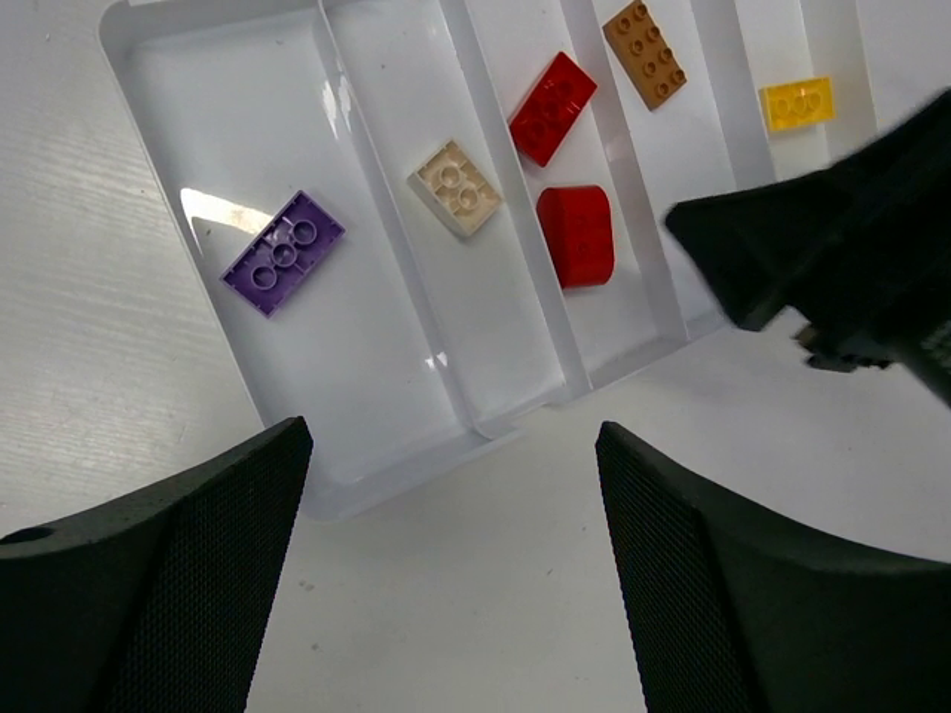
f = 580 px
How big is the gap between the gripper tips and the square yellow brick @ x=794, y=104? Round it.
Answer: Approx. 0.41 m.
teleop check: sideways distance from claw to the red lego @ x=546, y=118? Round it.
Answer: 0.05 m to the right.
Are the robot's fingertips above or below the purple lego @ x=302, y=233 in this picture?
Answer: Below.
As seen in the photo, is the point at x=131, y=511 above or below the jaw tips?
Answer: Below.
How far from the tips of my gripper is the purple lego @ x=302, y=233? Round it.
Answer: Approx. 0.20 m.
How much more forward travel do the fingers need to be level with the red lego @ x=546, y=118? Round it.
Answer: Approx. 0.25 m.
